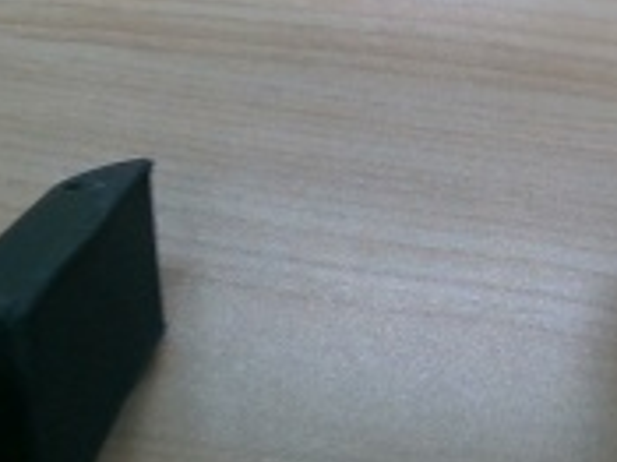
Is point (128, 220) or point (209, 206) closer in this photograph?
point (128, 220)

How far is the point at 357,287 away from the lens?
0.109 meters

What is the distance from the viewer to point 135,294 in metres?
0.084

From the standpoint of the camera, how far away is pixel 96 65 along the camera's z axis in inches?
4.95

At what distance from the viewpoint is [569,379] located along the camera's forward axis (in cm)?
10.3

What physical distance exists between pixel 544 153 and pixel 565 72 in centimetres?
1.7

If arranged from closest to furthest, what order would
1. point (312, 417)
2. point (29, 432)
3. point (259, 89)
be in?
point (29, 432)
point (312, 417)
point (259, 89)

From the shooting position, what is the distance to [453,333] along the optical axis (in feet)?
0.348

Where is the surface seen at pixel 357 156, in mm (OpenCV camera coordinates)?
(8, -12, 118)

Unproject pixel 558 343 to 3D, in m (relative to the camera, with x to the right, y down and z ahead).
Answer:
(0.035, 0.016, 0.105)

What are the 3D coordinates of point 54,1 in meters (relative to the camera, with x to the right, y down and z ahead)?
(-0.043, -0.039, 0.131)

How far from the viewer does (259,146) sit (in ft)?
0.391

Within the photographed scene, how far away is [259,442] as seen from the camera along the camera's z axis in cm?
10.1

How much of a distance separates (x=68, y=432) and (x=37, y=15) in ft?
0.275

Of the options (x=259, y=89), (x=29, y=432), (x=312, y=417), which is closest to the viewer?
(x=29, y=432)

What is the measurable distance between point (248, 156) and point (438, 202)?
30mm

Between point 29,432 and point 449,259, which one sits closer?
point 29,432

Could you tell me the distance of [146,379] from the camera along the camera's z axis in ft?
0.342

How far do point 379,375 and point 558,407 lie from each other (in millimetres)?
24

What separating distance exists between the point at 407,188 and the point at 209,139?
1.24 inches

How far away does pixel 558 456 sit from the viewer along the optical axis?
99 millimetres
